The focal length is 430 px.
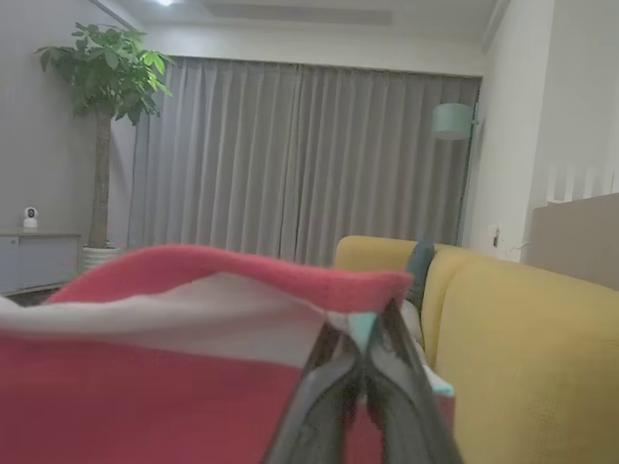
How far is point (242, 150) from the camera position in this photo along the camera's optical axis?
407.7cm

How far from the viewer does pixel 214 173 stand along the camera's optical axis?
13.511 feet

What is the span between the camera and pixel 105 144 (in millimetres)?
3663

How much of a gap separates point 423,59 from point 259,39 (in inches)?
57.45

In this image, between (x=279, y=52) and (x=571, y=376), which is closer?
(x=571, y=376)

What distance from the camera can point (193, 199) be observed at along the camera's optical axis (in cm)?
414.9

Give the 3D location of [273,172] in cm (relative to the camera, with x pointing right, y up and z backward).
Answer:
(-31.4, 53.4, -401.8)

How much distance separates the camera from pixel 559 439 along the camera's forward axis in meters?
0.428

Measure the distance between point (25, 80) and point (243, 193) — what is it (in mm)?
1714

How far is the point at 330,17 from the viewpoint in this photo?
3.777 metres

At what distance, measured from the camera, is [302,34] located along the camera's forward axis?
3.970 meters

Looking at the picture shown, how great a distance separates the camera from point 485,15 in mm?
3264

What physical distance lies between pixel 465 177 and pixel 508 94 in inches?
51.78

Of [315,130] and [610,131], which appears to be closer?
[610,131]

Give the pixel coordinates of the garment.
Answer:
(17, 427)

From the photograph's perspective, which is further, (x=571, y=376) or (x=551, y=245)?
(x=551, y=245)

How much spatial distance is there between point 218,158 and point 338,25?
1.580 metres

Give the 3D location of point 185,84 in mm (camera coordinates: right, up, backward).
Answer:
(-1117, 1335, -4202)
